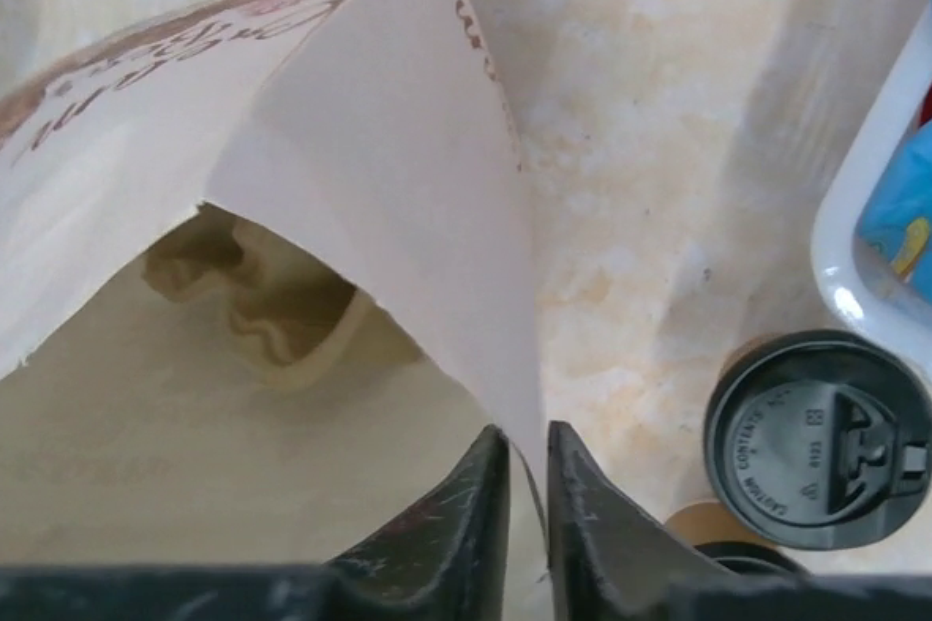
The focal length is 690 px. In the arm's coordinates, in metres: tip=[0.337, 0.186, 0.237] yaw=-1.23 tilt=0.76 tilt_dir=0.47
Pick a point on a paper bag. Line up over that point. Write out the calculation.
Paper bag: at (297, 103)
Where the gripper would land: (585, 332)
Error right in the picture ≈ -0.037 m
Error up in the picture ≈ 0.065 m
Picture right, in the arm's axes = (cos(yaw), sin(yaw)) = (cos(-1.23), sin(-1.23)) = (0.334, -0.942)
Picture up, in the arm's axes = (-sin(yaw), cos(yaw)) = (0.942, 0.334)
Move = error right × picture right + error up × picture up = -0.037 × (0.334, -0.942) + 0.065 × (0.942, 0.334) = (0.049, 0.057) m
Goal = tip + move = (0.337, 0.186) + (0.049, 0.057) = (0.386, 0.243) m
Length of the move = √(0.049² + 0.057²) = 0.075 m
Already lined up (within 0.02 m)? 0.075 ≥ 0.02, so no
